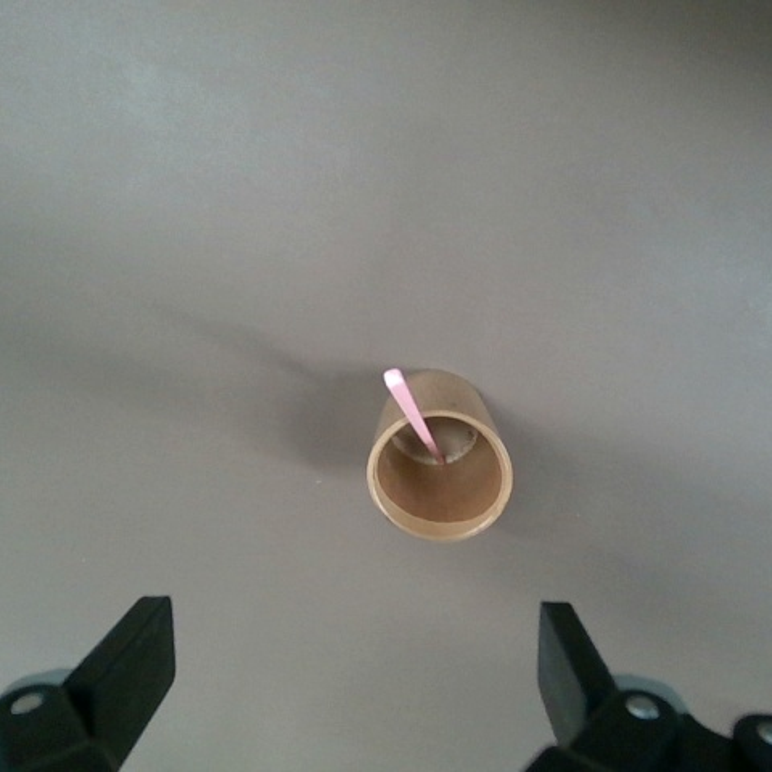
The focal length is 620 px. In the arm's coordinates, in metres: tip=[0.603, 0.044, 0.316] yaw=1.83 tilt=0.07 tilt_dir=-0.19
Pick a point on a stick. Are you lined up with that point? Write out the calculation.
Stick: pixel (412, 412)
Spot straight below the gripper: (390, 433)
Error right in the image: about 0.012 m
Error up in the image: about 0.019 m
Image right, in the arm's axes = (cos(yaw), sin(yaw)) = (cos(1.83), sin(1.83)) = (-0.256, 0.967)
Image up, in the arm's axes = (-sin(yaw), cos(yaw)) = (-0.967, -0.256)
Move = error right * image right + error up * image up = 0.012 * (-0.256, 0.967) + 0.019 * (-0.967, -0.256) = (-0.021, 0.007) m
Goal = tip + move = (0.603, 0.044) + (-0.021, 0.007) = (0.582, 0.051) m
Distance to move = sqrt((-0.021)^2 + 0.007^2) = 0.022 m
Lined up (within 0.02 m)? 0.022 >= 0.02, so no
